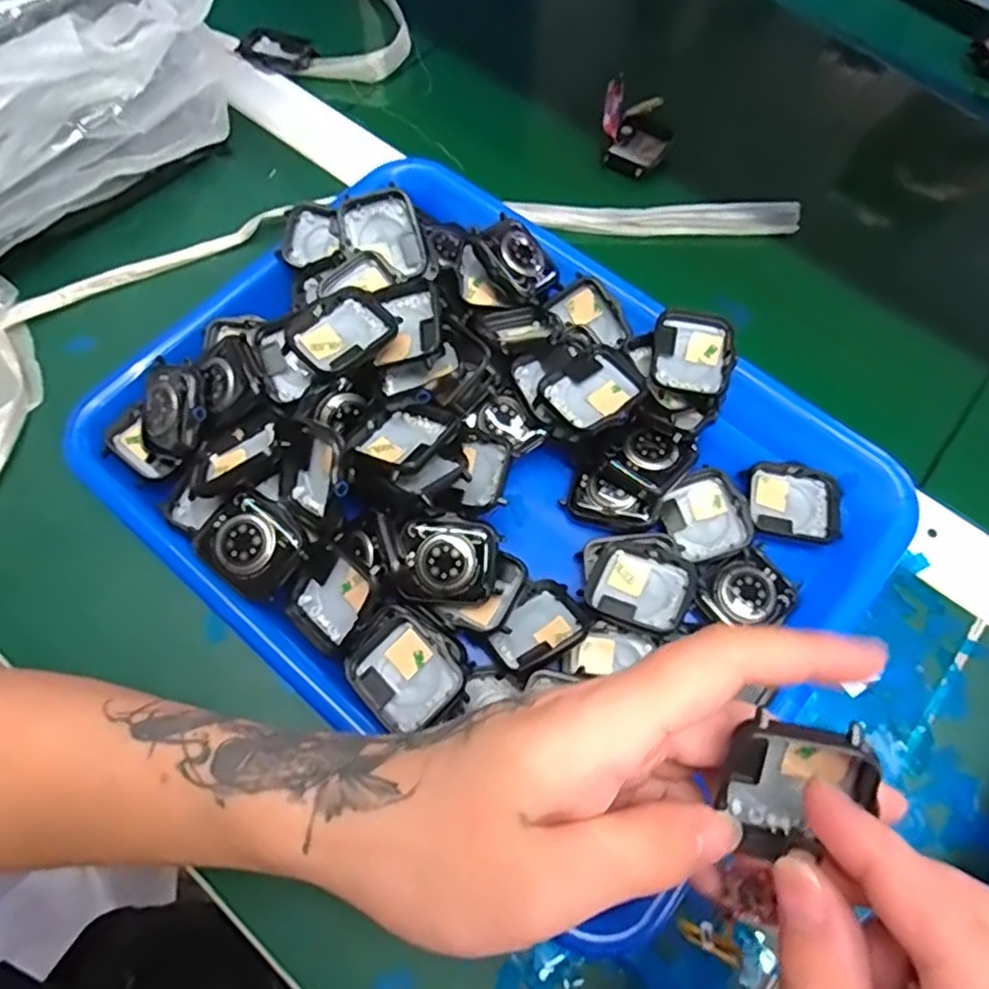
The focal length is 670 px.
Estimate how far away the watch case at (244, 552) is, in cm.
28.4
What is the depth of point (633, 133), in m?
0.408
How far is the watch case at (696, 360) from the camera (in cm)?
31.9
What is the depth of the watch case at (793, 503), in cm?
32.1
